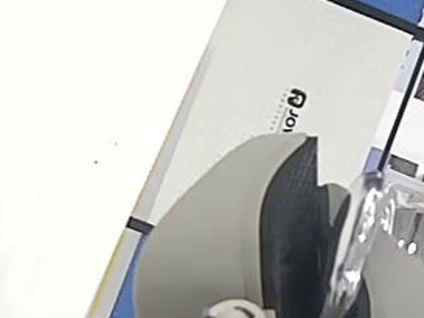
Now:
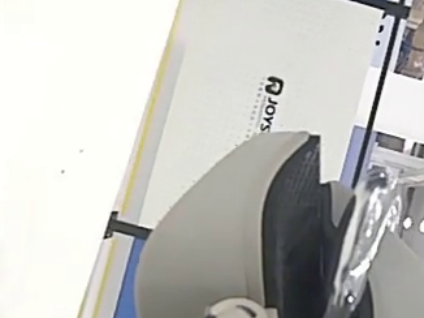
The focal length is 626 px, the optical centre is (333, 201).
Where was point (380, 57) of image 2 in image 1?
[404, 82]
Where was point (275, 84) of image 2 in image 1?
[297, 96]
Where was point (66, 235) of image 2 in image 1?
[87, 228]
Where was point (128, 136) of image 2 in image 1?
[159, 133]
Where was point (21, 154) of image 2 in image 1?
[61, 141]
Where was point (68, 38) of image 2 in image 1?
[119, 32]
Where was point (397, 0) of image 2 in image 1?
out of view
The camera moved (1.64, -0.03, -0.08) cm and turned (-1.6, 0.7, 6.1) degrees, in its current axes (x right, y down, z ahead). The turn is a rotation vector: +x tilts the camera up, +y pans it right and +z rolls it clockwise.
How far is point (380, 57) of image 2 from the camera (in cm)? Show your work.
Same point in image 1: (404, 82)
Lens distortion: small
With the camera's turn undone = (404, 82) rotated by (1.6, -0.7, -6.1) degrees = (383, 57)
Shift in x = 383 - 380 = 3 px, too small to triangulate
Depth ≈ 317.6 cm
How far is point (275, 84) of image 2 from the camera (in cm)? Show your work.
Same point in image 1: (297, 96)
Lens distortion: small
With the camera's turn undone = (297, 96) rotated by (1.6, -0.7, -6.1) degrees = (277, 83)
Shift in x = 277 - 275 = 2 px, too small to triangulate
Depth ≈ 303.1 cm
